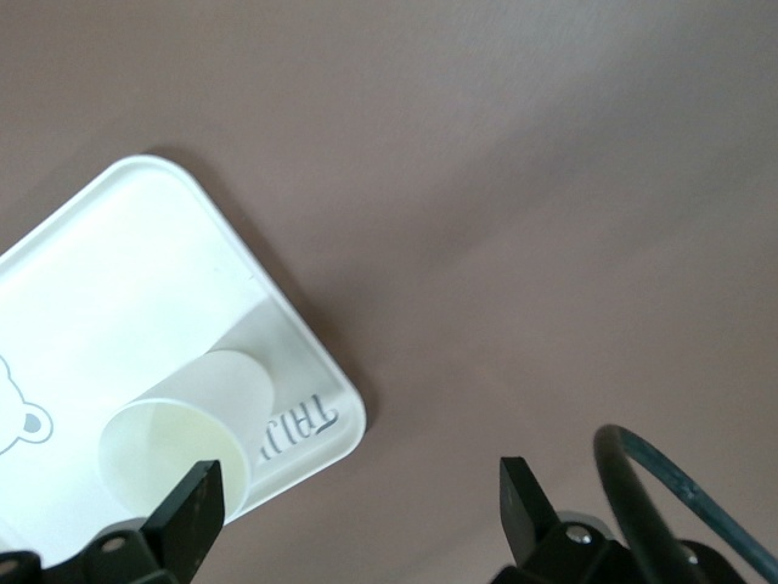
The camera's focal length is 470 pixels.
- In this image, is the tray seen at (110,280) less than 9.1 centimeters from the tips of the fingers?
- No
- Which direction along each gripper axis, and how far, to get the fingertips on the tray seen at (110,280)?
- Left 15.9 centimeters, then up 5.4 centimeters, then forward 12.8 centimeters
